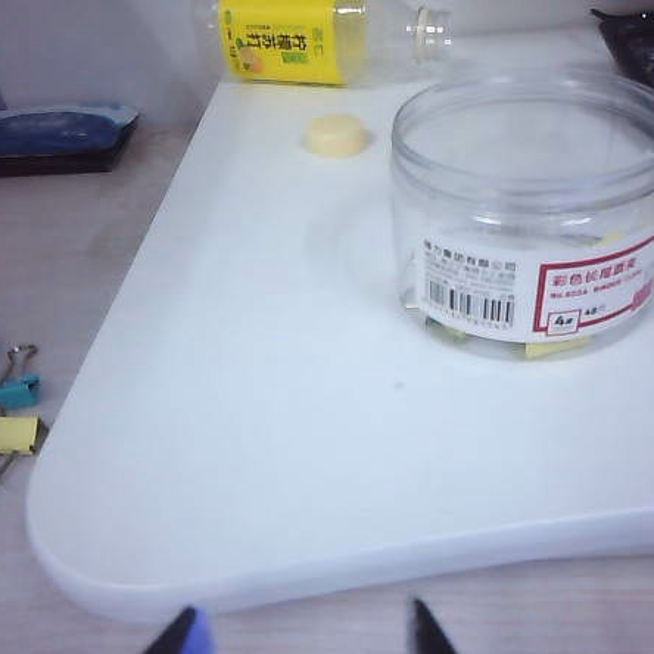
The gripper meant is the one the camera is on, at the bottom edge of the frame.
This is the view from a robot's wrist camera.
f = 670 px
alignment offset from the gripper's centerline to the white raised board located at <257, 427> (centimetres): left: 3.0, down: 4.9
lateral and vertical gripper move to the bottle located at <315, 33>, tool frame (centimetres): left: 3.0, up: 5.2
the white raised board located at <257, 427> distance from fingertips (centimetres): 13.1
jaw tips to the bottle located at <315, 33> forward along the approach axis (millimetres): 406
